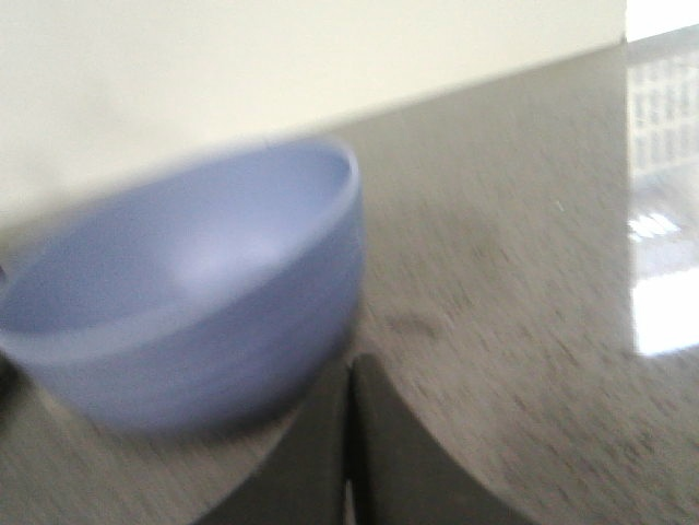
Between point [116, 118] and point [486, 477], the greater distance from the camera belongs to point [116, 118].
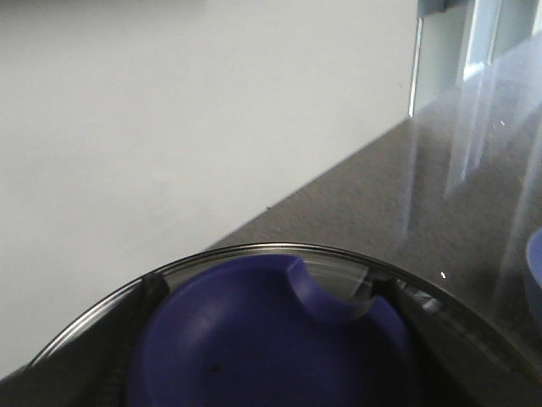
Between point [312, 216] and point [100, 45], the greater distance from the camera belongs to point [312, 216].
